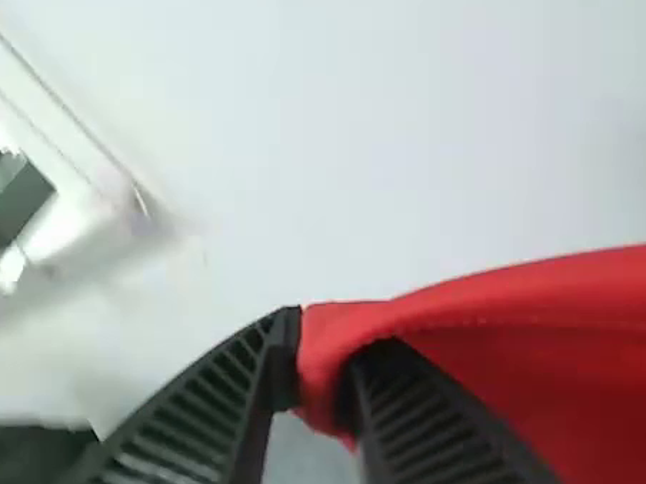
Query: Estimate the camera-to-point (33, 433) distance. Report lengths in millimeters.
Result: 608
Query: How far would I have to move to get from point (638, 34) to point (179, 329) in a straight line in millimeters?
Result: 447
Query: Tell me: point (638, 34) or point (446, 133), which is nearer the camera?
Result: point (638, 34)
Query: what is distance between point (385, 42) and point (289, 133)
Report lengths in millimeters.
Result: 95
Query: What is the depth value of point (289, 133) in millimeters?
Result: 449
